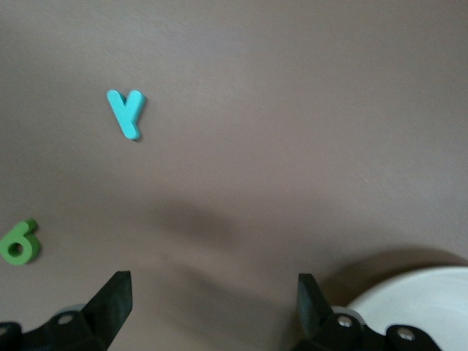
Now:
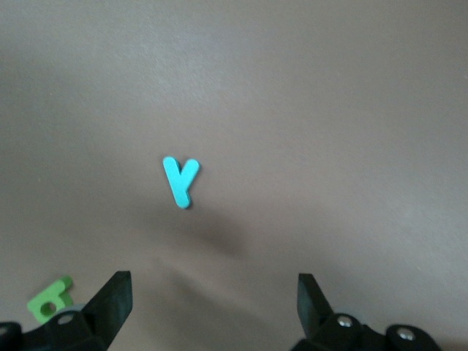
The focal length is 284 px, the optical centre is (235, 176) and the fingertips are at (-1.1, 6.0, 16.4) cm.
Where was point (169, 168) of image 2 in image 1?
[113, 101]
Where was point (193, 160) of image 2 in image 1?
[136, 91]
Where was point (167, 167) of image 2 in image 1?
[111, 100]
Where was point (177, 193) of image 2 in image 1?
[123, 124]
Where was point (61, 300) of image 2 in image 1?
[27, 240]
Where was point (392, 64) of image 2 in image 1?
out of view
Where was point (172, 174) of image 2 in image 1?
[117, 106]
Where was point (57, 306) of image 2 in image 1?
[24, 248]
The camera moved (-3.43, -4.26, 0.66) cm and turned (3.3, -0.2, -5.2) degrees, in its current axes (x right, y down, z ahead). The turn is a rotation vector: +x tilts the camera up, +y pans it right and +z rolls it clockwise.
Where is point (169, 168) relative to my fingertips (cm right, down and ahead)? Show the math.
In image 1: (113, 101)
Lens distortion: small
Without the rotation = (113, 101) rotated by (-3.3, 0.2, 5.2) degrees = (122, 108)
Shift in y = 108 - 168 = -60 px
Pixels from centre = 108 - 176 = -68 px
Depth = (focal length · move down - pixels from centre · move ahead) / shift = (284 · (-4.26) - (-68) · 0.66) / (-60) = (-1209.84 - (-44.88)) / (-60) = -1164.96 / (-60) = 19.4 cm
Right of the camera = (x - centre x) · depth / focal length = (169 - 235) · 19.4 / 284 = -4.5 cm
Down from the camera = (y - centre y) · depth / focal length = (168 - 176) · 19.4 / 284 = -0.5 cm
Offset = (right, down, depth) - fingertips = (-4.5, -0.5, 19.4) - (-1.1, 6.0, 16.4) = (-3.4, -6.5, 3.0) cm
Is that point where the fingertips would close? no
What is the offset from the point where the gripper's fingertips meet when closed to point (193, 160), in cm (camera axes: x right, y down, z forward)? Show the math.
In image 1: (136, 91)
Lens distortion: small
Without the rotation = (136, 91) rotated by (-3.3, 0.2, 5.2) degrees = (146, 100)
Shift in y = 100 - 160 = -60 px
Pixels from centre = 100 - 176 = -76 px
Depth = (focal length · move down - pixels from centre · move ahead) / shift = (284 · (-4.26) - (-76) · 0.66) / (-60) = (-1209.84 - (-50.16)) / (-60) = -1159.68 / (-60) = 19.3 cm
Right of the camera = (x - centre x) · depth / focal length = (193 - 235) · 19.3 / 284 = -2.9 cm
Down from the camera = (y - centre y) · depth / focal length = (160 - 176) · 19.3 / 284 = -1.1 cm
Offset = (right, down, depth) - fingertips = (-2.9, -1.1, 19.3) - (-1.1, 6.0, 16.4) = (-1.8, -7.1, 2.9) cm
Is that point where the fingertips would close? no
